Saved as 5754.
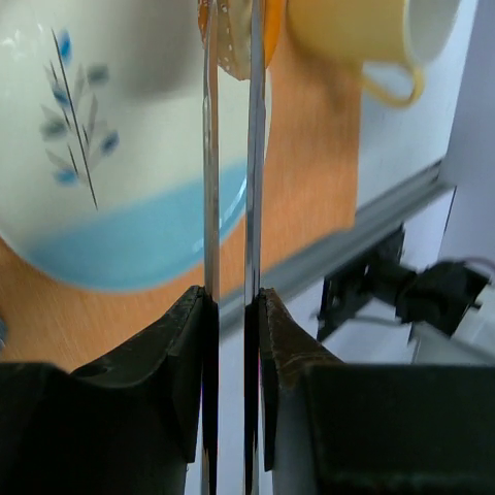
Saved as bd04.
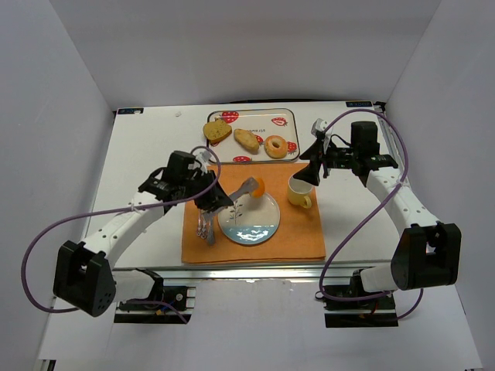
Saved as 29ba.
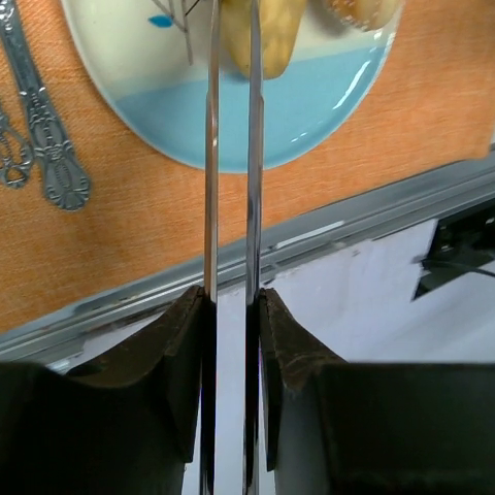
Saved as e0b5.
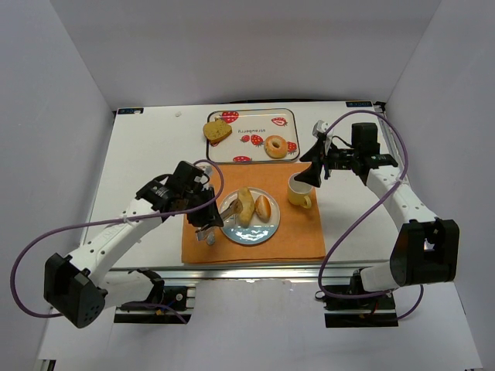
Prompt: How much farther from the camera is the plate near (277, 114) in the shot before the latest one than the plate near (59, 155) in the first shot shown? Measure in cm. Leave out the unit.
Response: 4.6

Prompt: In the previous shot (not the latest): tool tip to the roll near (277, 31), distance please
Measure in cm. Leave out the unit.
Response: 13.4

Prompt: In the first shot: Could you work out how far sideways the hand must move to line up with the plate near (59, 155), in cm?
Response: left 9.7

